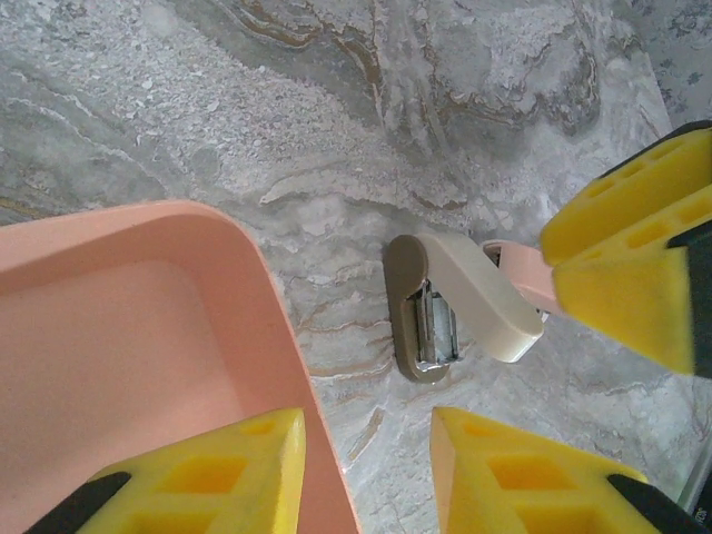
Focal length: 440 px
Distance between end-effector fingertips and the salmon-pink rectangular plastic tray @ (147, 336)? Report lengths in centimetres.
It's 8.3 cm.
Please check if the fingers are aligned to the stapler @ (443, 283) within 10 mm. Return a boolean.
false
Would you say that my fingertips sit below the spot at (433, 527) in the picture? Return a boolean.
False.
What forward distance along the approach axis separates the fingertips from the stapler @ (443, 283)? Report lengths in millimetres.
About 86 mm, forward only.
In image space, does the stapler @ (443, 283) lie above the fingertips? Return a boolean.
True.
